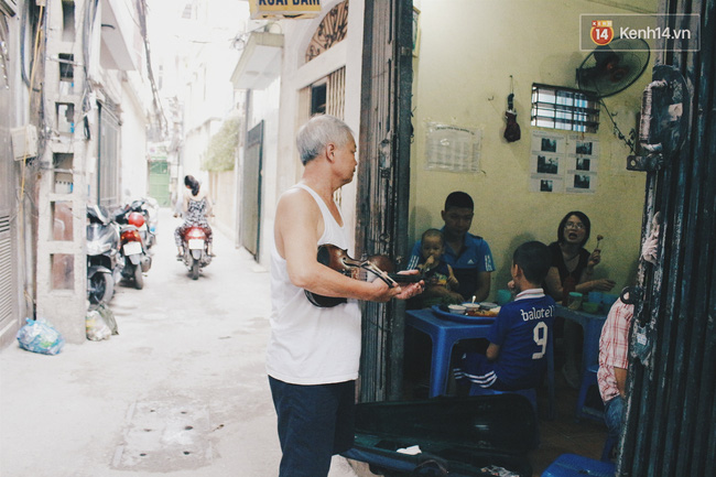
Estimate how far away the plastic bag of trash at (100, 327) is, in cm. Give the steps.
Endpoints: (94, 310), (94, 341)
Real span ≈ 32.5 cm
Span in the image = 341 − 310 = 31 px
Focal length ≈ 570 px
Distance from the camera = focal length × real span ÷ span in the image = 570 × 32.5 ÷ 31 = 597.6 cm
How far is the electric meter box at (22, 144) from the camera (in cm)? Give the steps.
Endpoints: (24, 125), (24, 160)
Real span ≈ 33.0 cm
Span in the image = 160 − 125 = 35 px
Distance from the camera = focal length × real span ÷ span in the image = 570 × 33.0 ÷ 35 = 537.4 cm
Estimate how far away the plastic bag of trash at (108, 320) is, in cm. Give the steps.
Endpoints: (101, 304), (118, 334)
Real span ≈ 38.4 cm
Span in the image = √((118 − 101)² + (334 − 304)²) = 34 px
Distance from the camera = focal length × real span ÷ span in the image = 570 × 38.4 ÷ 34 = 643.8 cm
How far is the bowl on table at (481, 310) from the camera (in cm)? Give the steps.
Endpoints: (462, 305), (501, 306)
Real span ≈ 26.9 cm
Span in the image = √((501 − 462)² + (306 − 305)²) = 39 px
Distance from the camera = focal length × real span ÷ span in the image = 570 × 26.9 ÷ 39 = 393.2 cm
